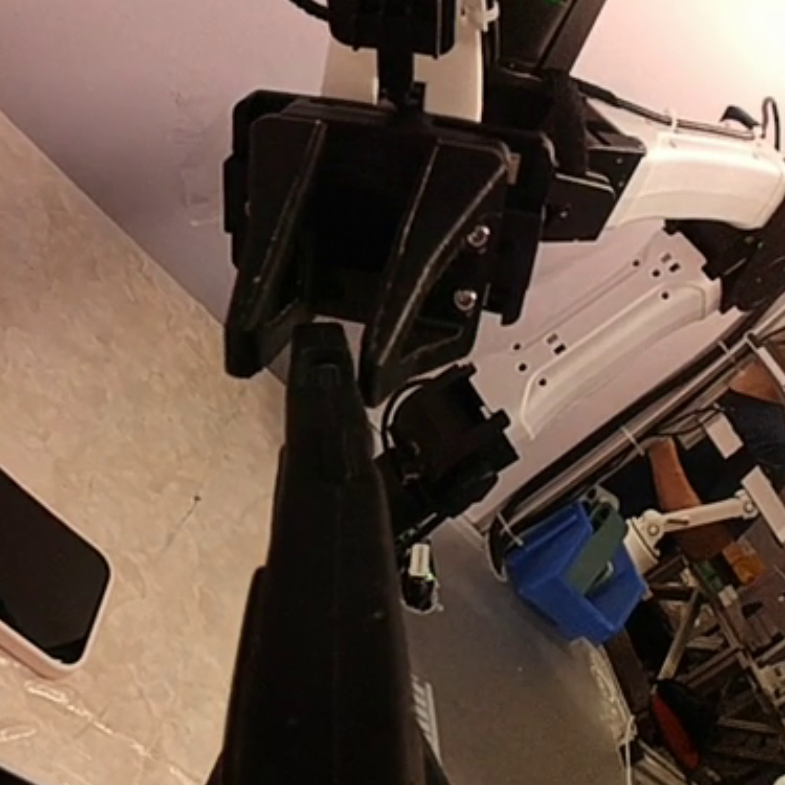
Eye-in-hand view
forward gap from the fingertips along the approach axis to the phone case at (51, 668): 4.9 inches
the phone case at (51, 668) lateral side relative to the gripper: left
